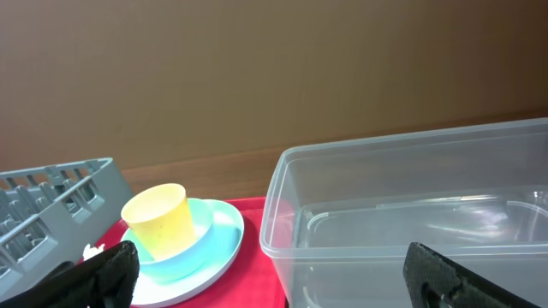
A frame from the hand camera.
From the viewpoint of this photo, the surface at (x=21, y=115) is 666 millimetres away.
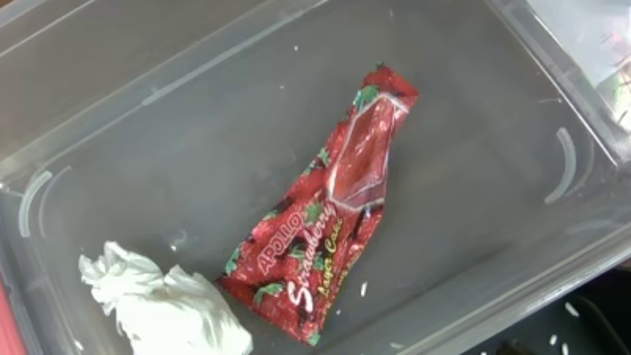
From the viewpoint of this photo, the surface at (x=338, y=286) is 247 millimetres away.
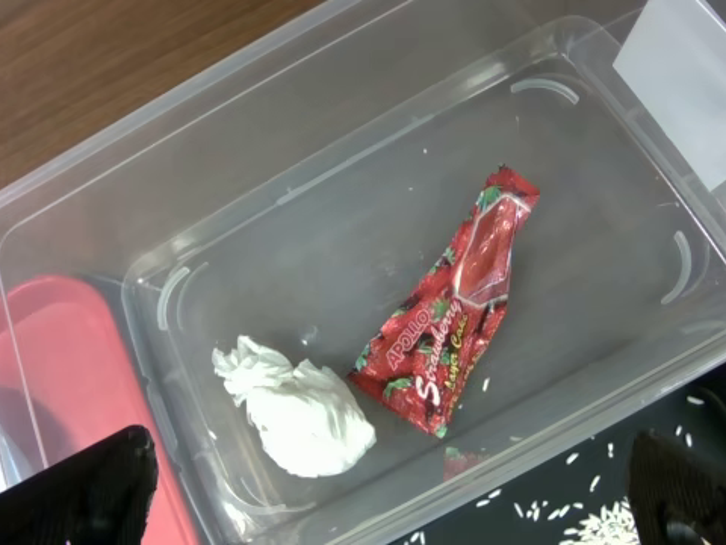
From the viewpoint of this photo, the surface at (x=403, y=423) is 247 millimetres away.
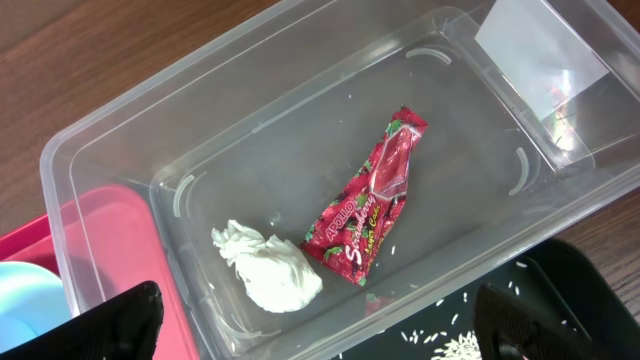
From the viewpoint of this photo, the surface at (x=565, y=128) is 222 millimetres away.
